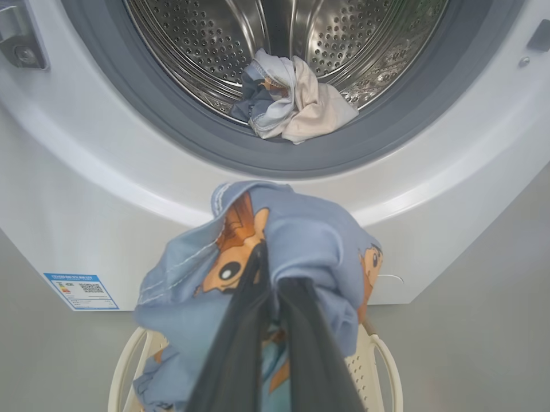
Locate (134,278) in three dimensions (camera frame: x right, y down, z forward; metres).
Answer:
(-0.179, 0.093, 0.365)

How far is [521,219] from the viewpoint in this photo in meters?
0.715

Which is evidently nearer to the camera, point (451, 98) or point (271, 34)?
point (451, 98)

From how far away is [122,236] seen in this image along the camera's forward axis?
30.0 cm

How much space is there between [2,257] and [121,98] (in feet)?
1.573

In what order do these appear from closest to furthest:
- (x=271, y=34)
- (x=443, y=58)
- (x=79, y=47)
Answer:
1. (x=79, y=47)
2. (x=443, y=58)
3. (x=271, y=34)

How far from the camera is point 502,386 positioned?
0.430 meters

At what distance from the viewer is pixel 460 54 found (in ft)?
0.695

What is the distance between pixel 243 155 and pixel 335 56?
33.2 cm

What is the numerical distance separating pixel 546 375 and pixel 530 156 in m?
0.437

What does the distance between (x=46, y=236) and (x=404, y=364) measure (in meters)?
0.518

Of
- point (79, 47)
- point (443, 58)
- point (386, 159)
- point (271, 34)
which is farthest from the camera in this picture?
point (271, 34)

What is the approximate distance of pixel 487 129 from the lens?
252 mm

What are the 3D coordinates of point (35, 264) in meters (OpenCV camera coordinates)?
(-0.279, 0.068, 0.327)

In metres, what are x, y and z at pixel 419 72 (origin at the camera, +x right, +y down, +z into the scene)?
(0.131, -0.120, 0.245)

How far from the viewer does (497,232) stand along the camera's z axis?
0.670 metres

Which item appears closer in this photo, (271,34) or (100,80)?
(100,80)

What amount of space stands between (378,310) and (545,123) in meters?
0.376

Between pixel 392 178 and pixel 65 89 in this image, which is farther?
pixel 392 178

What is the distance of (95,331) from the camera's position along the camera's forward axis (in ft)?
1.398

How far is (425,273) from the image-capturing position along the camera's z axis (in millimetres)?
433

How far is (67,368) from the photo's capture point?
0.388 m

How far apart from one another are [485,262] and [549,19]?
1.820 ft
